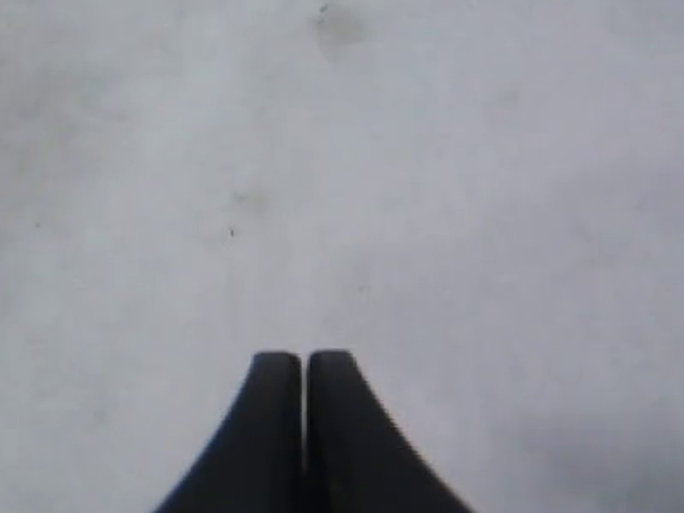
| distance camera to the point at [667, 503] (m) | 0.189 |
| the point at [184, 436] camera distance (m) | 0.220 |
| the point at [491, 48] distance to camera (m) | 0.241 |
